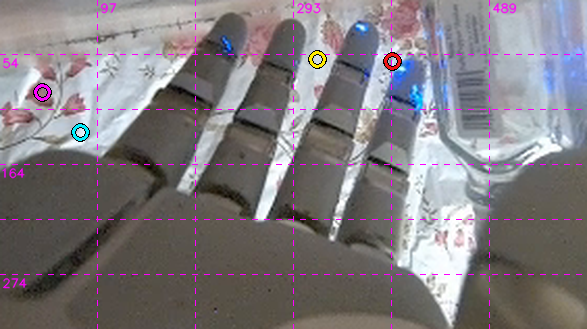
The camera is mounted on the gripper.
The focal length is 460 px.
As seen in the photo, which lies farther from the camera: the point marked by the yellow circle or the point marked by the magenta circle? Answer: The point marked by the yellow circle
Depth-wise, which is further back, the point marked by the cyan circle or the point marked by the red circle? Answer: The point marked by the red circle
